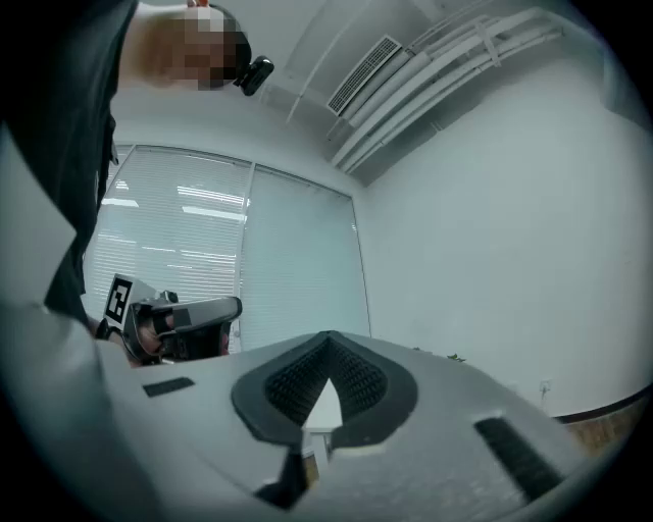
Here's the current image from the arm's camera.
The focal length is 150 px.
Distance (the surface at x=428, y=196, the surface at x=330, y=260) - 3.8 feet
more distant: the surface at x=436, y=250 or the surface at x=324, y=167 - The surface at x=324, y=167
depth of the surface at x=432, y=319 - 3.6 feet
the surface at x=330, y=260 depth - 4.5 feet
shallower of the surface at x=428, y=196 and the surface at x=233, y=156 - The surface at x=233, y=156
